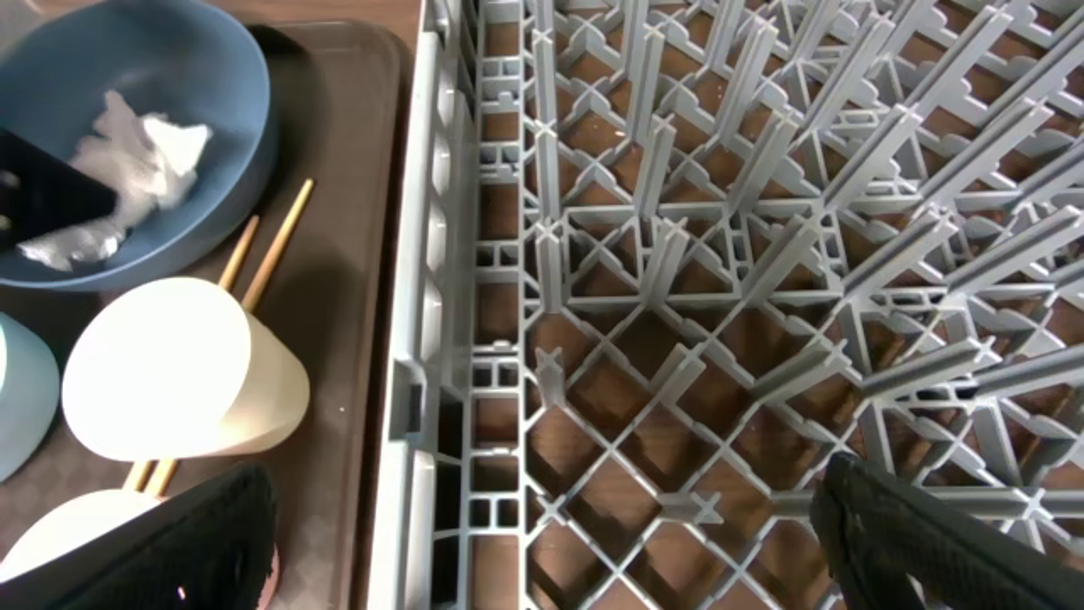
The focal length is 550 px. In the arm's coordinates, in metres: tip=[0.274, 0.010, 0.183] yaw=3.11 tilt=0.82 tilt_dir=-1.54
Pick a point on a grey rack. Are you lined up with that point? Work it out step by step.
Grey rack: pixel (680, 255)
Going straight down, the gripper lands at: (563, 519)
Offset right in the picture: about 0.054 m
Offset up in the picture: about 0.108 m
Picture right, in the arm's axes = (cos(yaw), sin(yaw)) = (cos(3.11), sin(3.11)) = (-1.000, 0.032)
Picture up, in the arm's axes = (-sin(yaw), cos(yaw)) = (-0.032, -1.000)
Move = offset right * picture right + offset up * picture up = 0.054 * (-1.000, 0.032) + 0.108 * (-0.032, -1.000) = (-0.057, -0.106) m
Target = tip + move = (0.274, 0.010) + (-0.057, -0.106) = (0.217, -0.096) m
Distance to move = sqrt((-0.057)^2 + (-0.106)^2) = 0.120 m
Lined up (within 0.02 m)? 0.120 >= 0.02, so no
